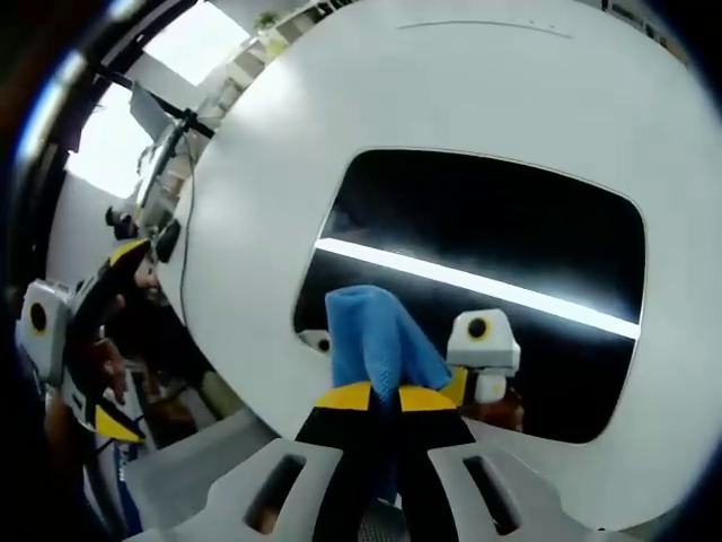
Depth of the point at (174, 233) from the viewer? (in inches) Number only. 14.0
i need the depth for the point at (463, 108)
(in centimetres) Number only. 15.5
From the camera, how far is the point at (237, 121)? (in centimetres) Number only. 37.7
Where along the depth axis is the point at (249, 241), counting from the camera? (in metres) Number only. 0.227
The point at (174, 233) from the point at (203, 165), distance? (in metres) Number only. 0.172
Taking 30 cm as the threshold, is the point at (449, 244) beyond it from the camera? no
